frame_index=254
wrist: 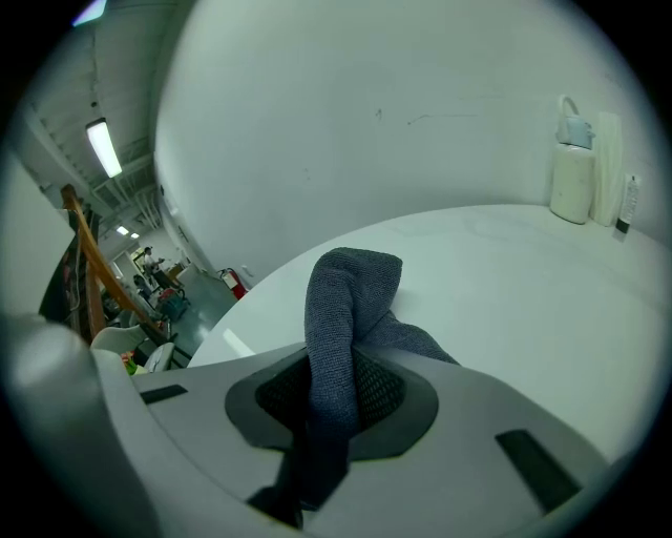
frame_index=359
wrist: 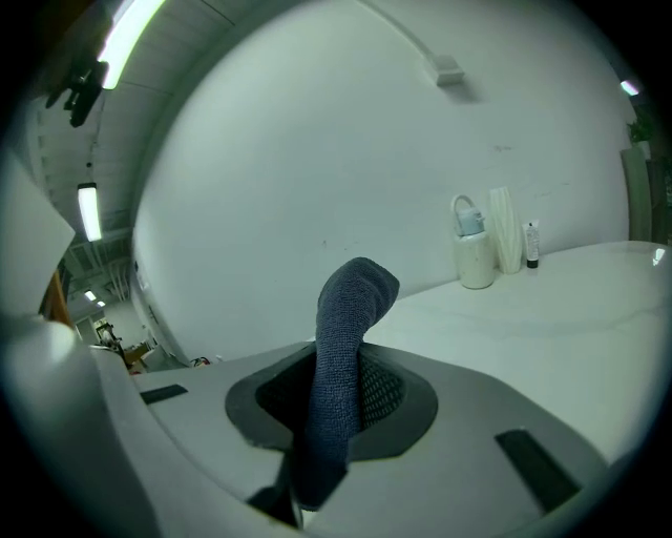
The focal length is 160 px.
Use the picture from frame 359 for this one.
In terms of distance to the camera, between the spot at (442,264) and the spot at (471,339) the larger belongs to the spot at (442,264).
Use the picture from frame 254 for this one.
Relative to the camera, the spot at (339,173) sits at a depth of 38.0cm.
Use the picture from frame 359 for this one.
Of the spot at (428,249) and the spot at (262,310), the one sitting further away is the spot at (262,310).
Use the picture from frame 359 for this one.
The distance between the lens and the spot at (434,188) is 33.8cm.
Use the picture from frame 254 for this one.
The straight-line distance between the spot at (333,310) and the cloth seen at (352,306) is 1.5cm.
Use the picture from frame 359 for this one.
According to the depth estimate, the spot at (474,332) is 21.1cm from the camera.
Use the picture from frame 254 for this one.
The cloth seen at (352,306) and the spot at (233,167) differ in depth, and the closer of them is the cloth seen at (352,306).
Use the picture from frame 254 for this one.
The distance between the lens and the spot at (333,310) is 9.7cm.
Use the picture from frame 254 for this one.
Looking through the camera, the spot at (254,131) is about 40.7cm away.
